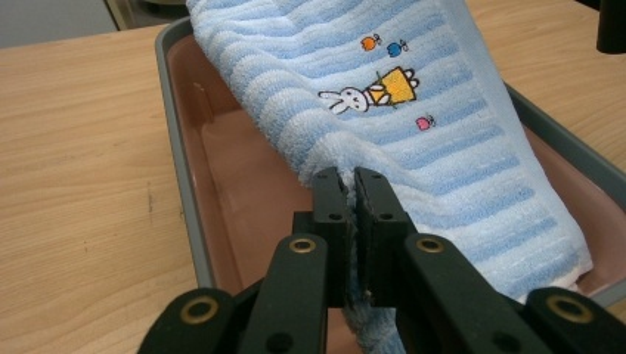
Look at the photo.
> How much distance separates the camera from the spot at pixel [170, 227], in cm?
22.8
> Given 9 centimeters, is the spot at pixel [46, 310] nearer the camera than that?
No.
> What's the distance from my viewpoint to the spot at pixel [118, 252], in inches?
8.4
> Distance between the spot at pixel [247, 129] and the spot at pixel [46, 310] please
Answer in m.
0.187
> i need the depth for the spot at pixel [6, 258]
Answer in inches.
8.3
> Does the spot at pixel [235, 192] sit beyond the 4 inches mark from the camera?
Yes.
